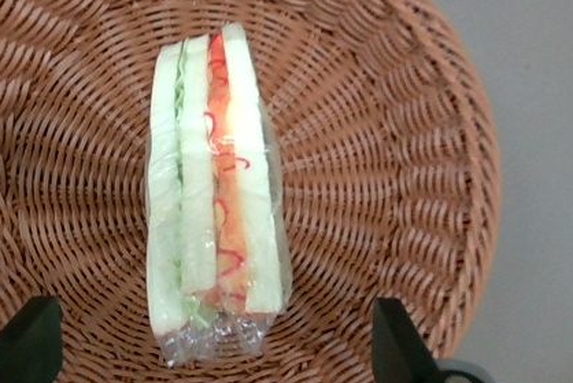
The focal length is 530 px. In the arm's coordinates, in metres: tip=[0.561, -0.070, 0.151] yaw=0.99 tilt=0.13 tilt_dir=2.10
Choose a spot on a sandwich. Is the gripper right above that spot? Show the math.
Sandwich: at (217, 191)
Spot straight below the gripper: (221, 282)
Gap right in the image ≈ -0.001 m
Gap up in the image ≈ 0.029 m
Image right, in the arm's axes = (cos(yaw), sin(yaw)) = (cos(0.99), sin(0.99)) = (0.549, 0.836)
Image up, in the arm's axes = (-sin(yaw), cos(yaw)) = (-0.836, 0.549)
Move = gap right × image right + gap up × image up = -0.001 × (0.549, 0.836) + 0.029 × (-0.836, 0.549) = (-0.025, 0.015) m
Goal = tip + move = (0.561, -0.070) + (-0.025, 0.015) = (0.536, -0.055) m
Length of the move = √((-0.025)² + 0.015²) = 0.029 m
Lined up (within 0.02 m)? 0.029 ≥ 0.02, so no
